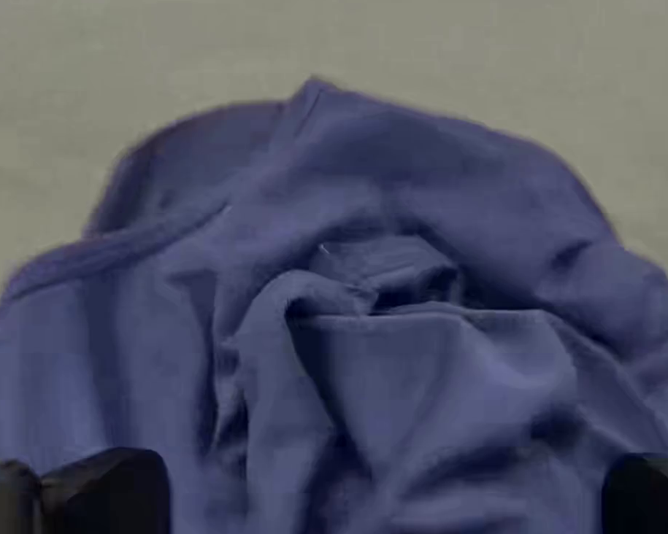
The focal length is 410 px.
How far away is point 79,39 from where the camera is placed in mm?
235

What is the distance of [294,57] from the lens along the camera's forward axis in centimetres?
21.9

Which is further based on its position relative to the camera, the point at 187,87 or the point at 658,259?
the point at 187,87

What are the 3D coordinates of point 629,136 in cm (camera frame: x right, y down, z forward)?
(18.3, -8.4, 20.6)

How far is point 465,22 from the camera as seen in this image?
0.241 m

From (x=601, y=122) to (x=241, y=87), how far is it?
215 mm

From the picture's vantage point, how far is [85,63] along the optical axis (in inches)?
8.77

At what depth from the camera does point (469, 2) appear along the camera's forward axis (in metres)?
0.254

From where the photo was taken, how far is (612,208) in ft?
0.602

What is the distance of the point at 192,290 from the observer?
0.562 feet

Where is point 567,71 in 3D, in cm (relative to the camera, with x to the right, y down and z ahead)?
(15.2, -13.2, 22.6)

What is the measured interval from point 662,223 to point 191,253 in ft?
0.799

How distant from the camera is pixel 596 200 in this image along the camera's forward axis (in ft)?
0.606

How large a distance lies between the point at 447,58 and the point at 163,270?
0.643 ft

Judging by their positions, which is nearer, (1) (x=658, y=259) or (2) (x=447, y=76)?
(1) (x=658, y=259)

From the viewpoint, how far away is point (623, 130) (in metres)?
0.208

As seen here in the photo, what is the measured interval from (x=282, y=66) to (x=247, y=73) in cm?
2.0

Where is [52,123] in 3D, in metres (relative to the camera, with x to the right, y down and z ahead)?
(-0.168, -0.082, 0.202)

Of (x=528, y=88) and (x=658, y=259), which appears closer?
(x=658, y=259)

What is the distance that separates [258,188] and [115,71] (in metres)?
0.149

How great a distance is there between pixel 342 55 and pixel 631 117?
192mm
